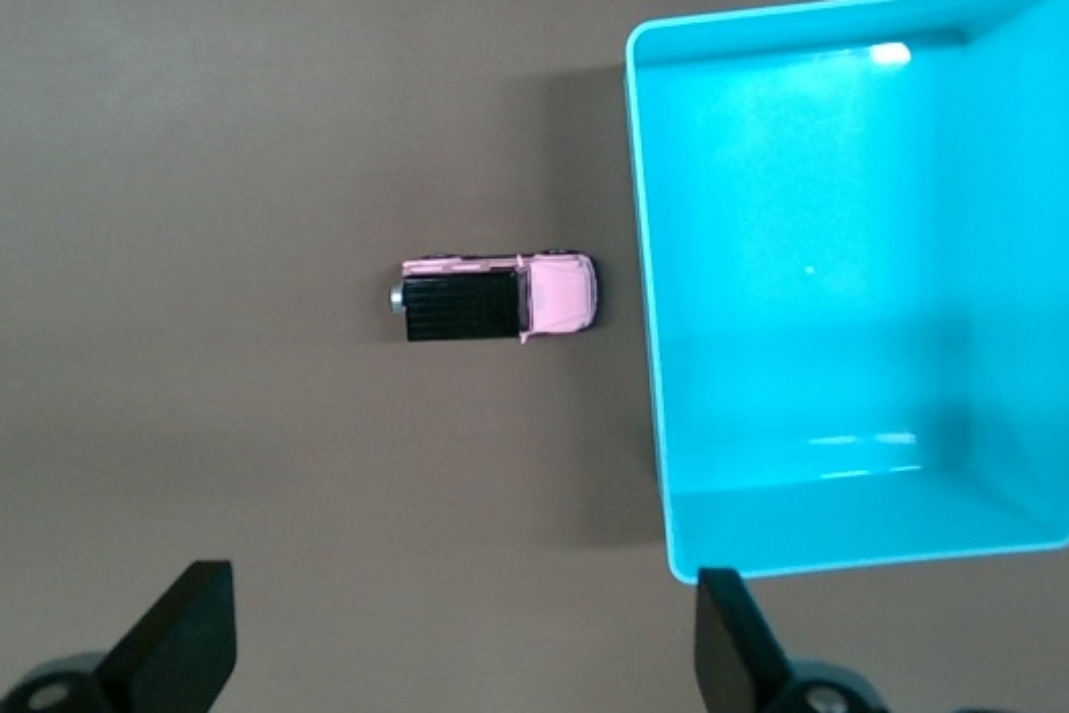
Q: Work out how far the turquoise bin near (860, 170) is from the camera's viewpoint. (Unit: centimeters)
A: 51.5 centimeters
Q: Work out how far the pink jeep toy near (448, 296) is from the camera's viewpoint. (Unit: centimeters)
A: 49.5 centimeters
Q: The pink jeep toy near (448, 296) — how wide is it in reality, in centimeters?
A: 5.0 centimeters
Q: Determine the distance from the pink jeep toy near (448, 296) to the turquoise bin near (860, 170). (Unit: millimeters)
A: 281 millimeters
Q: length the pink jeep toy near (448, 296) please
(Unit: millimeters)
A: 131 millimeters
